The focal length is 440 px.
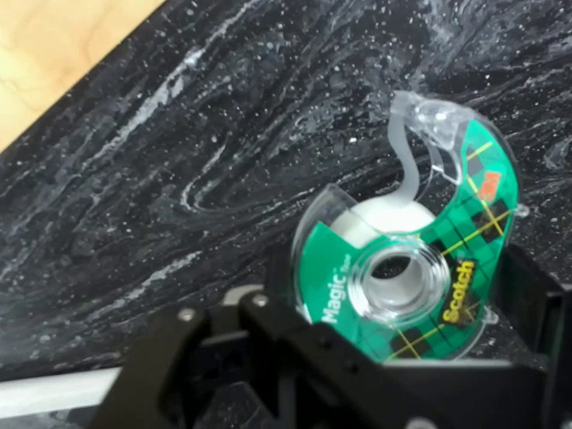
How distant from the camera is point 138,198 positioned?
0.714 feet

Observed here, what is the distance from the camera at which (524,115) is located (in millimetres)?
227

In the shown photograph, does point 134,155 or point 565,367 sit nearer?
point 565,367

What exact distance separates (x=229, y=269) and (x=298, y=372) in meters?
0.151

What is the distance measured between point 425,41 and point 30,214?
20.5 cm

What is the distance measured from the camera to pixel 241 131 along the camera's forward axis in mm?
211

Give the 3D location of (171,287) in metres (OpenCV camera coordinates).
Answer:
(-0.061, 0.039, 0.238)

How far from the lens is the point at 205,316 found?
116 millimetres

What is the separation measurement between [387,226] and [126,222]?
0.433 feet

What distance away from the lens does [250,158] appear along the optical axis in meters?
0.217

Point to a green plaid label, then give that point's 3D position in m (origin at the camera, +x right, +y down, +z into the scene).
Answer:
[463,224], at (0.063, 0.004, 0.152)

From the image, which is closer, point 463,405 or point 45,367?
point 463,405

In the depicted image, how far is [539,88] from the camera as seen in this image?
0.222 m

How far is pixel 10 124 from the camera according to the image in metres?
0.342

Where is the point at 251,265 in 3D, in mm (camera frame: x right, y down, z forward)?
(-18, 28, 238)

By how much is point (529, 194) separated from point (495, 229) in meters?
0.117

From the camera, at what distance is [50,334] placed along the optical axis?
0.787 ft

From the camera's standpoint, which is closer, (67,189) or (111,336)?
(67,189)
